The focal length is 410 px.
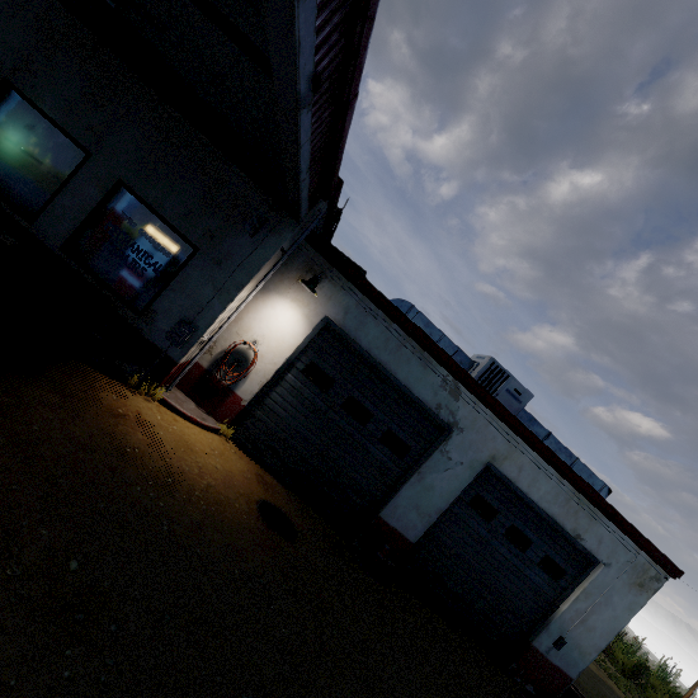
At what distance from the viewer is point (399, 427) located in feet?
28.2

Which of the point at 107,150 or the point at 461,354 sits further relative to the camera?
the point at 461,354

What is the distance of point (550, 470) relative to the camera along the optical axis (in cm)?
886

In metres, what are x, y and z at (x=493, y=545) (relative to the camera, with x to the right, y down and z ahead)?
(3.14, 4.33, 8.99)

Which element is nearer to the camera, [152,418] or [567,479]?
[152,418]

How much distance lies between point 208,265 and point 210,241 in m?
0.41

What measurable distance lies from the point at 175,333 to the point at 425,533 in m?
6.60

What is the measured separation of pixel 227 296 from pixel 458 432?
538 centimetres

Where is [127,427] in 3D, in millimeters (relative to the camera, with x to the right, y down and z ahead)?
(-3140, 1111, 5540)

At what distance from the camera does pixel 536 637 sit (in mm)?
9064

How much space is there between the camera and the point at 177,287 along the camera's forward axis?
6.90 m

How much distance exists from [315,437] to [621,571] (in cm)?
743

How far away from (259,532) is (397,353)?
4253 mm

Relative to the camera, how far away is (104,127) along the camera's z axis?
21.8 ft

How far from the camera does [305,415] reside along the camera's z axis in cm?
835

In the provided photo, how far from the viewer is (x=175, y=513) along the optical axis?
477 cm

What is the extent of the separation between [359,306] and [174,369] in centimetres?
371

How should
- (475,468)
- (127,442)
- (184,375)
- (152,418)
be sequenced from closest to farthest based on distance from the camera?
1. (127,442)
2. (152,418)
3. (184,375)
4. (475,468)

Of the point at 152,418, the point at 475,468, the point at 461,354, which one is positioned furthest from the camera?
the point at 461,354

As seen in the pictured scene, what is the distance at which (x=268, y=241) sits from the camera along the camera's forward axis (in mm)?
7045

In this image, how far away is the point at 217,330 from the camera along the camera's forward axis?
7.32 m

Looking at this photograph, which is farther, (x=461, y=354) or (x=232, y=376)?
(x=461, y=354)

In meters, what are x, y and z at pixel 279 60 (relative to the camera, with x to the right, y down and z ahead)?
(-0.49, -2.01, 2.88)
